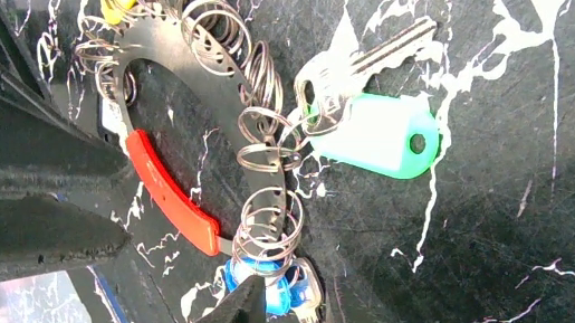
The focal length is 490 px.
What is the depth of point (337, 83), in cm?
14.9
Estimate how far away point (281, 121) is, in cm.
16.0
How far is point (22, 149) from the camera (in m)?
0.130
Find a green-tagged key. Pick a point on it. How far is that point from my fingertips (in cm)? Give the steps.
Where the fingertips would meet: at (292, 286), depth ≈ 14.9 cm
Green-tagged key: at (384, 139), depth ≈ 14.2 cm
Ahead = object depth − fingertip depth = 14.2 − 14.9 = -0.7 cm
Right of the fingertips ≈ 2.7 cm
Down from the fingertips ≈ -4.4 cm
Distance = √(ahead² + right² + down²) = √((-0.7)² + 2.7² + (-4.4)²) = 5.2 cm
